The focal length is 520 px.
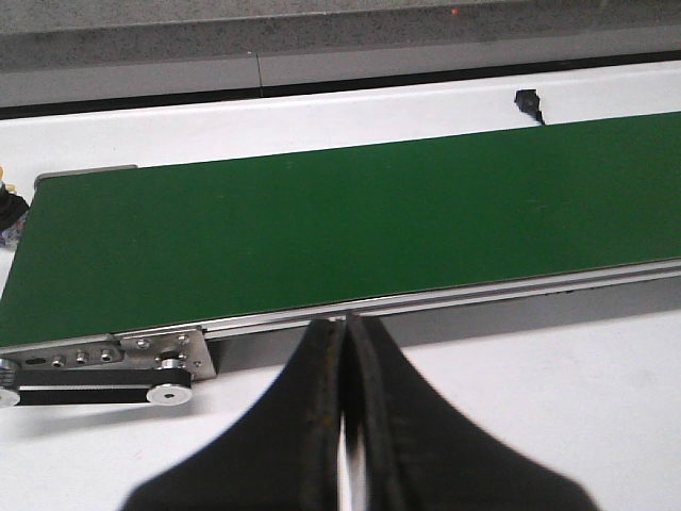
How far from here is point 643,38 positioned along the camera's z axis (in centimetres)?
61.2

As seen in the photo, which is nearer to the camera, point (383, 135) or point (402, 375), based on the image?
point (402, 375)

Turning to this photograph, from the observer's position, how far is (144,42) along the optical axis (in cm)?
52.3

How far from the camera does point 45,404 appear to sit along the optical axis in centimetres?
32.3

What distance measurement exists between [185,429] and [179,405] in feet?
0.060

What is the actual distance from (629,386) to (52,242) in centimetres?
41.7

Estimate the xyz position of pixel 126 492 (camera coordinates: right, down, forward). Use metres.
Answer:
(-0.134, 0.162, 0.327)

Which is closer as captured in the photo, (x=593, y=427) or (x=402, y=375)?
(x=402, y=375)

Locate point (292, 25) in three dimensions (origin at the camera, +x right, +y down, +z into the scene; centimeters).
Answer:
(-5.0, -20.8, 52.8)

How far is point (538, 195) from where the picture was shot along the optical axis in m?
0.395

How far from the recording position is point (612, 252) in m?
0.358

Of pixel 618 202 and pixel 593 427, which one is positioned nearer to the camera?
pixel 593 427

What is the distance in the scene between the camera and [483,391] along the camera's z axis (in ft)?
1.211

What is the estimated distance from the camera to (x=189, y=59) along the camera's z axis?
0.545 meters

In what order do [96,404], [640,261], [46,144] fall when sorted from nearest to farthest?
[96,404], [640,261], [46,144]

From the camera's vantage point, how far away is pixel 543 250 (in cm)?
36.1

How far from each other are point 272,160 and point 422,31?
246 millimetres

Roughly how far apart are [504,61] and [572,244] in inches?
12.83

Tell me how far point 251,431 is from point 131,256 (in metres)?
0.318

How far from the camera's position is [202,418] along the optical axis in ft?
1.172

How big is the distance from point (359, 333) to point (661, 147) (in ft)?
1.376

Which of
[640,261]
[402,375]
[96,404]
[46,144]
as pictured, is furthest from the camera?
[46,144]

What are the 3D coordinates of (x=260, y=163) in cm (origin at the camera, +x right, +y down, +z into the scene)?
(-6.5, -5.5, 41.9)
